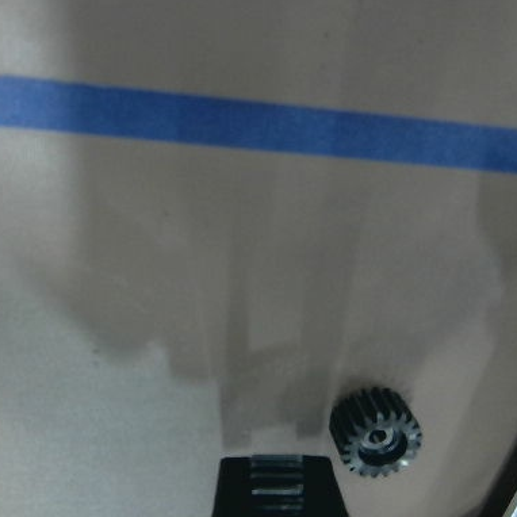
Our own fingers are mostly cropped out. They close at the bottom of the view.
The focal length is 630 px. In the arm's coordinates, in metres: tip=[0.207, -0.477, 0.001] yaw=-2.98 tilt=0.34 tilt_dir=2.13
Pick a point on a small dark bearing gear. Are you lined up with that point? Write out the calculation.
Small dark bearing gear: pixel (374, 426)
Where the gripper would land: (264, 470)
Gap right in the image ≈ 0.026 m
Gap up in the image ≈ 0.020 m
Image right, in the arm's axes = (cos(yaw), sin(yaw)) = (cos(-2.98), sin(-2.98)) = (-0.987, -0.161)
Image up, in the arm's axes = (-sin(yaw), cos(yaw)) = (0.161, -0.987)
Move = gap right × image right + gap up × image up = 0.026 × (-0.987, -0.161) + 0.020 × (0.161, -0.987) = (-0.022, -0.024) m
Goal = tip + move = (0.207, -0.477) + (-0.022, -0.024) = (0.185, -0.501) m
Distance to move = √((-0.022)² + (-0.024)²) = 0.033 m
Lined up (within 0.02 m)? 0.033 ≥ 0.02, so no
